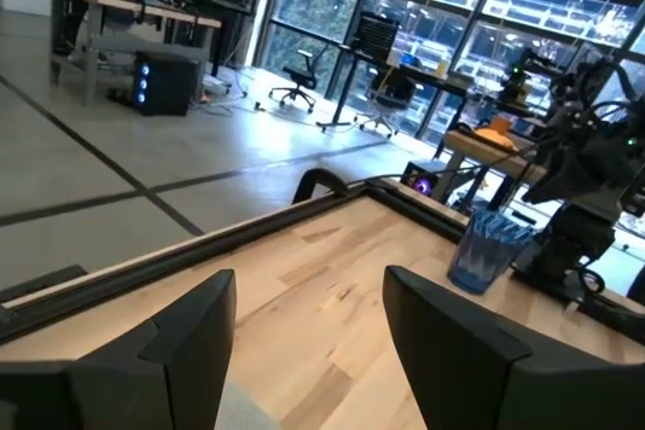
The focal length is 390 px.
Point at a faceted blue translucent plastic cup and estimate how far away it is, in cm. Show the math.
Position in the image: (494, 240)
Opposite edges: (470, 291), (506, 217)
Size in pixels = √((506 - 470)² + (291 - 217)²) = 82 px
Physical size ≈ 13.3 cm
Depth = focal length · physical size / size in pixels = 390 · 13.3 / 82 = 63.3 cm
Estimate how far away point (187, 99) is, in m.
3.43
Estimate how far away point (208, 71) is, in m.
4.63
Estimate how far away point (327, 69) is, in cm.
509.3
